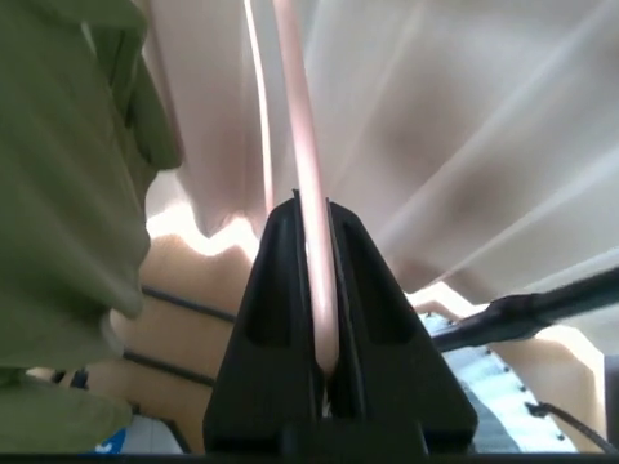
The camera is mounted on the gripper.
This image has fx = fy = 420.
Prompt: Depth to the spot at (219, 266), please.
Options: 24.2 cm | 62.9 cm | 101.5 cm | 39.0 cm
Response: 101.5 cm

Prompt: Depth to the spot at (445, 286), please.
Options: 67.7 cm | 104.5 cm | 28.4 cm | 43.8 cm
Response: 104.5 cm

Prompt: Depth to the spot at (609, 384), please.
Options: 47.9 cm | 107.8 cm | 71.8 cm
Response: 107.8 cm

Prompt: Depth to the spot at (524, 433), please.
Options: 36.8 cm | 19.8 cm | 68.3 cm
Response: 68.3 cm

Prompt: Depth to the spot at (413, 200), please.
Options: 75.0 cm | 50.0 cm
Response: 75.0 cm

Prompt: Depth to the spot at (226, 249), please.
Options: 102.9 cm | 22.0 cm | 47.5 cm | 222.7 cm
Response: 102.9 cm

